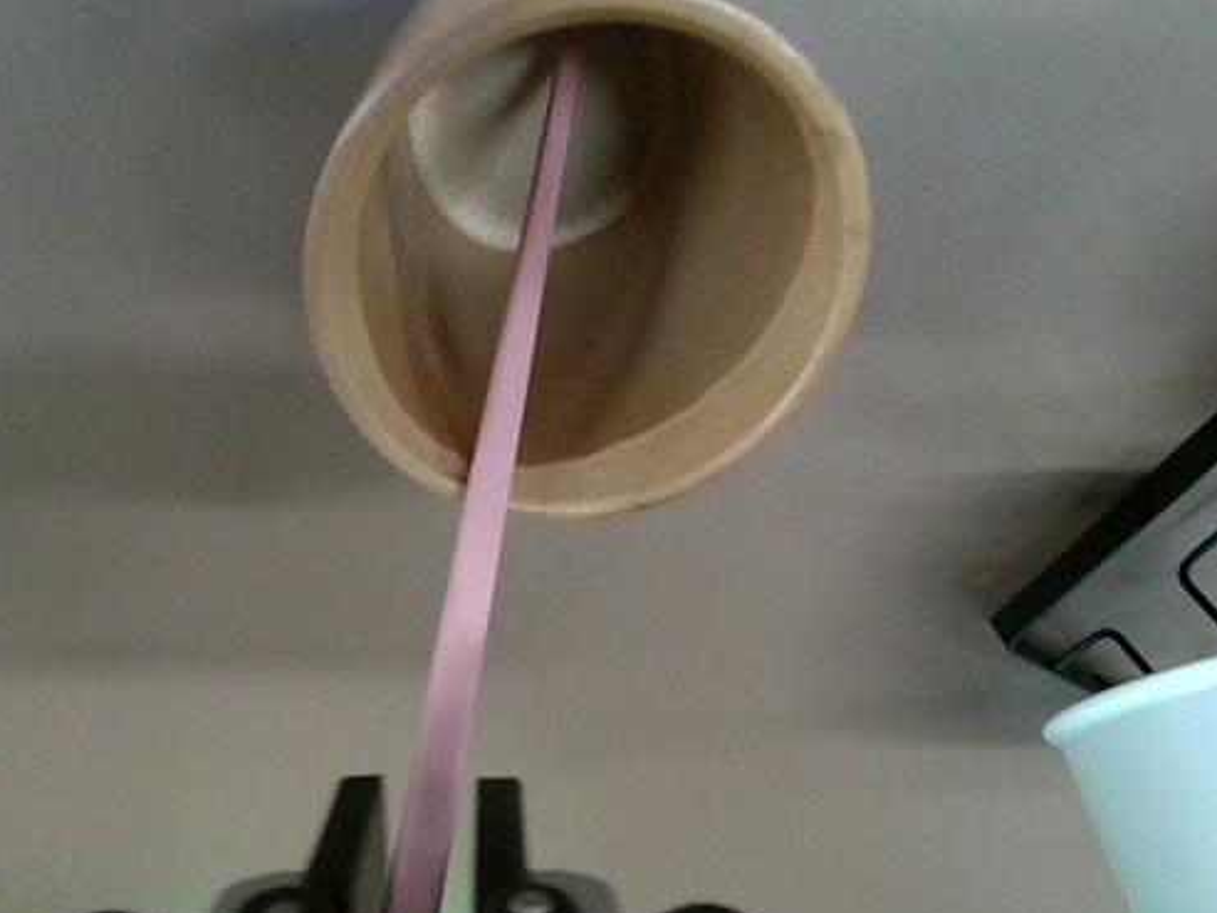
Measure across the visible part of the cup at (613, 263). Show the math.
Actual span ≈ 7.7 cm
Endpoints: (349, 117), (821, 378)
Apparent span = √((821 − 349)² + (378 − 117)²) = 539 px
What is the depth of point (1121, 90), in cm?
23.9
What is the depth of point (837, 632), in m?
0.34
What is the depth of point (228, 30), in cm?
23.1
